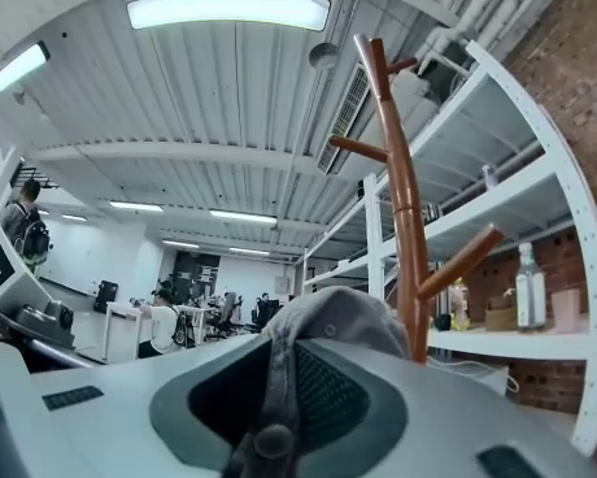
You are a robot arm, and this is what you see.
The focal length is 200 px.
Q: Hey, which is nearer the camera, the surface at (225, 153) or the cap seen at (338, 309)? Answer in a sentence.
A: Between the surface at (225, 153) and the cap seen at (338, 309), the one closer to the camera is the cap seen at (338, 309).
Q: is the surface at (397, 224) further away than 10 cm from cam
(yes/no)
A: Yes
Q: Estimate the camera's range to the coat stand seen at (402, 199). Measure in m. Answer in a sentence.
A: The coat stand seen at (402, 199) is at a depth of 0.209 m.
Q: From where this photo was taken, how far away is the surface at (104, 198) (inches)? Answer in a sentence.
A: The surface at (104, 198) has a depth from the camera of 133.9 in.
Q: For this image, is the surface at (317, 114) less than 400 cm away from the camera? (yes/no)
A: Yes
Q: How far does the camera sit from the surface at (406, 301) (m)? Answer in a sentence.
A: The distance from the camera to the surface at (406, 301) is 0.179 m.
